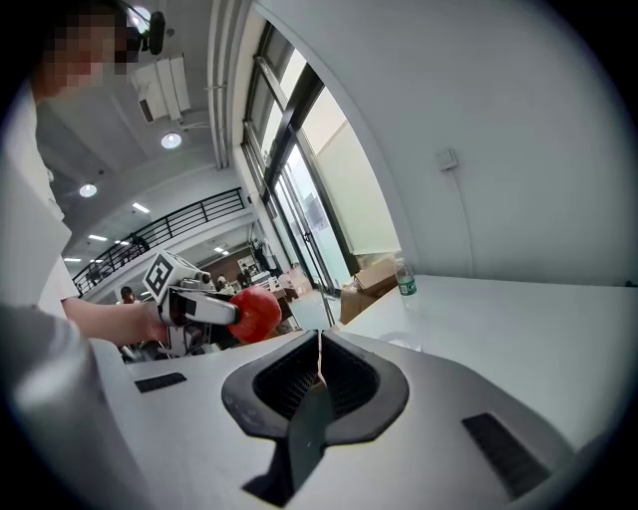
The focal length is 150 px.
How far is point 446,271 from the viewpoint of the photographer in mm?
632

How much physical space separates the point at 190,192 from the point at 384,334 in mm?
5648

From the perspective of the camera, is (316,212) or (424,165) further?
(316,212)

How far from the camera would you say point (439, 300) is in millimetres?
471

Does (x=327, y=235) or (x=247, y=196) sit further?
(x=247, y=196)

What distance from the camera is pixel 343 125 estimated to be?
1065mm

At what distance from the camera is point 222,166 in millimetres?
4033

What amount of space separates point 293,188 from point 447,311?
2414 mm

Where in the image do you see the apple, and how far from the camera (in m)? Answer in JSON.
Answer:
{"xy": [255, 312], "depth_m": 0.178}

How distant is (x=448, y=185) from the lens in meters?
0.489

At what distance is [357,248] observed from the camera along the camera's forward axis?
1668 millimetres

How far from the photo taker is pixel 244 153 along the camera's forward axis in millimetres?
3527

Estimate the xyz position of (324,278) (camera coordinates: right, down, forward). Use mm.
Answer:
(67, 390, 2643)

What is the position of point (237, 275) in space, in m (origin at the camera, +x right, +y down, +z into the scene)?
(-2.547, 0.585, 4.279)

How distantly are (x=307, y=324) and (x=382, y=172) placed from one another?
2.065 metres

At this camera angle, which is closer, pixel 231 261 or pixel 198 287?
pixel 198 287

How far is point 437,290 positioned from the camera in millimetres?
531

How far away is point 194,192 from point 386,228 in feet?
17.391
